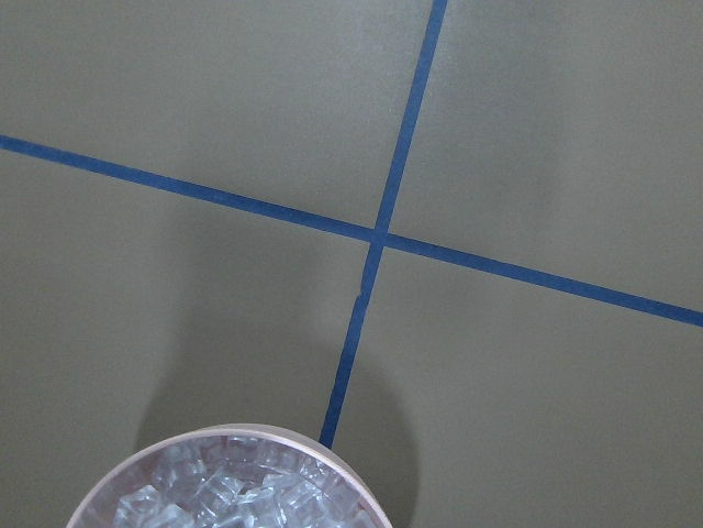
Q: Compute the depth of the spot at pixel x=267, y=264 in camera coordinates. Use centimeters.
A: around 37.2 centimeters
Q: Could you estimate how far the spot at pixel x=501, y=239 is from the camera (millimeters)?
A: around 370 millimeters
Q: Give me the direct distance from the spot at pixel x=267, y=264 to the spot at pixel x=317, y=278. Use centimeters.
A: around 3.9 centimeters
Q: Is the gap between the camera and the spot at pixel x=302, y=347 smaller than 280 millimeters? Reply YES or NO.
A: NO
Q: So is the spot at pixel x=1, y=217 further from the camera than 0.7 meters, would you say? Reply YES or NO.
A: NO
